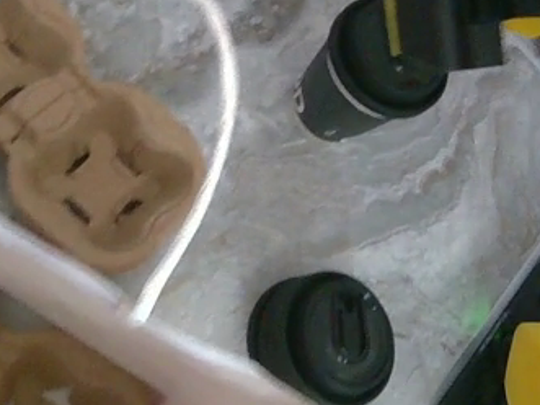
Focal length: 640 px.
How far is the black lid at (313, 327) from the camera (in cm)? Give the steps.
Actual size: about 9.7 cm
Endpoints: (263, 296), (390, 374)
Size in pixels = sqrt((390 - 263)^2 + (374 - 296)^2) = 149 px
Distance from the camera = focal length * actual size / size in pixels = 640 * 9.7 / 149 = 41.7 cm
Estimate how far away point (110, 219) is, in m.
0.419
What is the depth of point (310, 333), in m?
0.406
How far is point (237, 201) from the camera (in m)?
0.484
